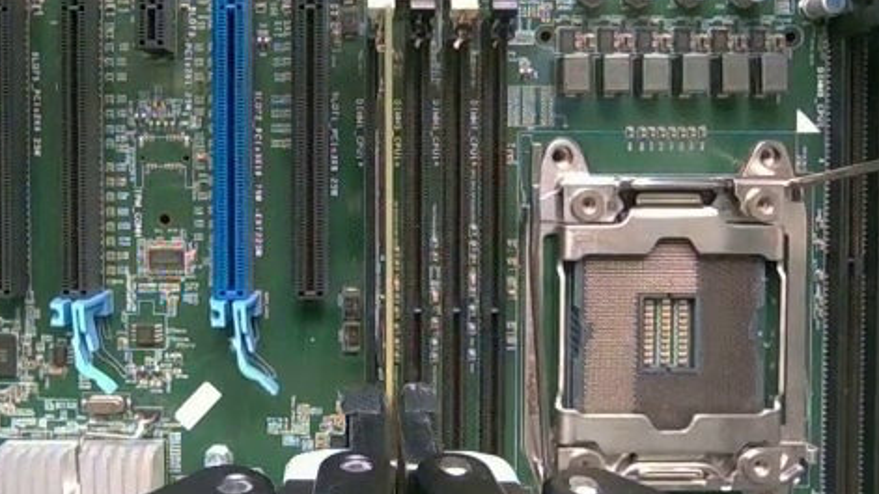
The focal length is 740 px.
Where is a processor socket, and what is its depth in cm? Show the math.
Pixel: (667, 288)
Edge pixels: (523, 328), (807, 331)
Span in the image = sqrt((807 - 523)^2 + (331 - 328)^2) = 284 px
Actual span: about 7.7 cm
Depth = focal length * actual span / span in the image = 740 * 7.7 / 284 = 20.1 cm
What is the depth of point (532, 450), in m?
0.196
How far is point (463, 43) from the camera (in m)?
0.193
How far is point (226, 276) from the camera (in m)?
0.190
